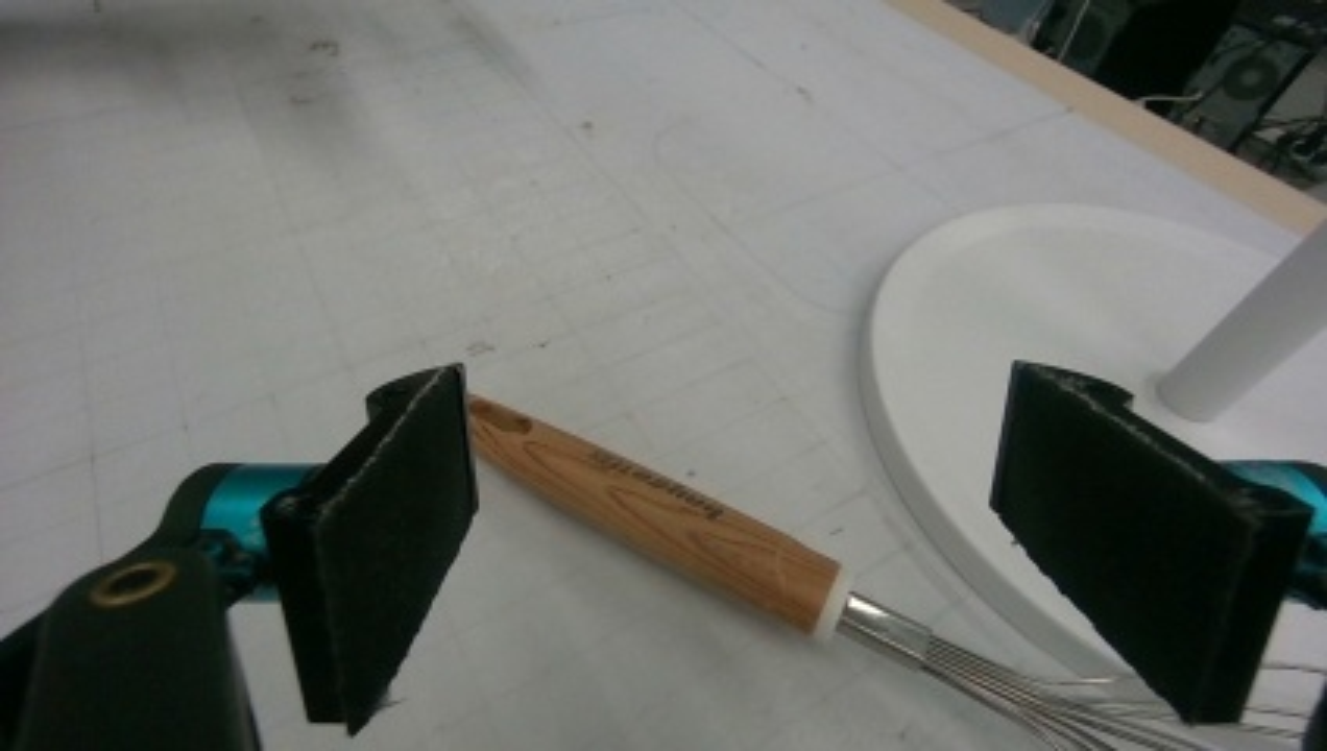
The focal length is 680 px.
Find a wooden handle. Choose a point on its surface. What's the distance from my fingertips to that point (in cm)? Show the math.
Where the fingertips would meet: at (716, 427), depth ~ 11.2 cm
Wooden handle: at (699, 536), depth ~ 16.4 cm
Forward = object depth - fingertip depth = 16.4 - 11.2 = 5.2 cm
Right of the fingertips ~ 0.0 cm
Down from the fingertips ~ 3.0 cm
Straight-line distance = sqrt(forward**2 + right**2 + down**2) = sqrt(5.2**2 + 0.0**2 + 3.0**2) = 6.0 cm
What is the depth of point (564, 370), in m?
0.221
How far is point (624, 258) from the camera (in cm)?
25.9
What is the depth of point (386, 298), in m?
0.238
